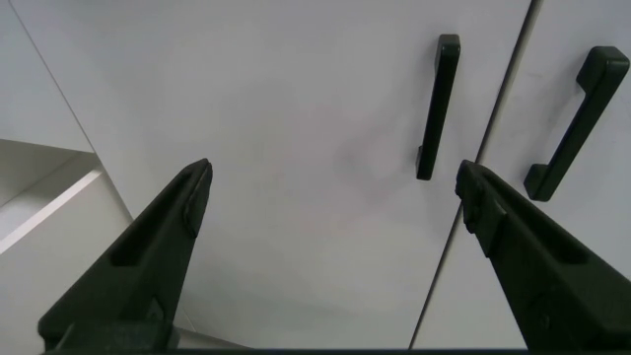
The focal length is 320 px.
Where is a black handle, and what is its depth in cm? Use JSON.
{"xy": [448, 50], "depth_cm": 19.6}
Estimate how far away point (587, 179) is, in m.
0.23
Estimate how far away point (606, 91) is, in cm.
17.8
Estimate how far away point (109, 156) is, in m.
0.37
